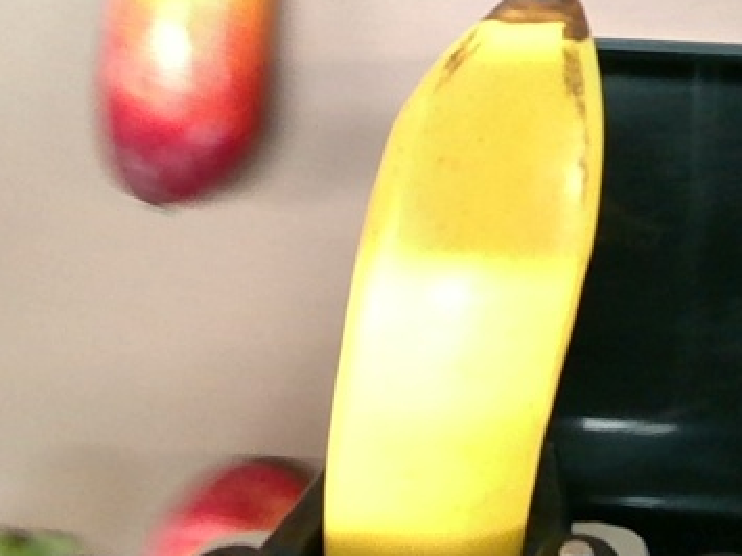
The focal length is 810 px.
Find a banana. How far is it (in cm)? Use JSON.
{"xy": [454, 368], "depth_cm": 12.1}
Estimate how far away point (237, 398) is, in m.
0.405
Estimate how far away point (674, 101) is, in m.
0.353
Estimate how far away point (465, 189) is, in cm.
12.0
